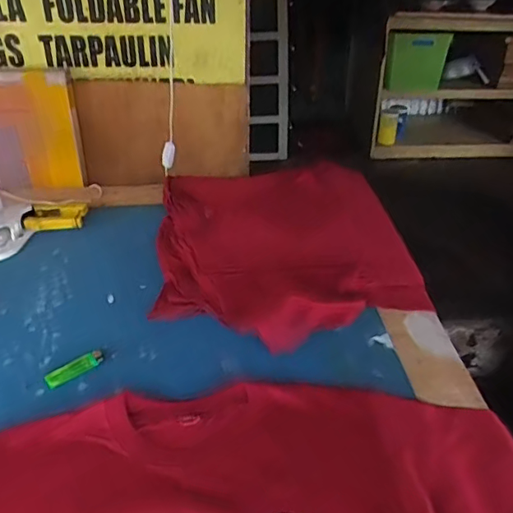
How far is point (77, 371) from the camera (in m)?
0.722
